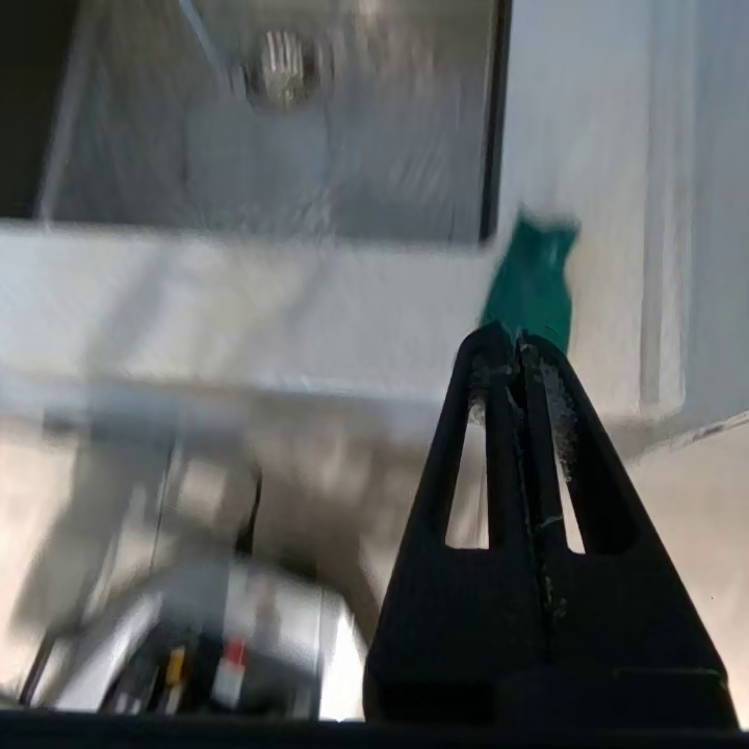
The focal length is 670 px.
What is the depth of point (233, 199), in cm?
69.0
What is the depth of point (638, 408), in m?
0.444
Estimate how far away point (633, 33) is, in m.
0.562
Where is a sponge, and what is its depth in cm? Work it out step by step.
Location: (532, 281)
Edge pixels: (495, 273), (568, 286)
Size in pixels = sqrt((568 - 495)^2 + (286 - 273)^2) = 74 px
True size ≈ 5.3 cm
Depth = focal length * true size / size in pixels = 670 * 5.3 / 74 = 48.0 cm
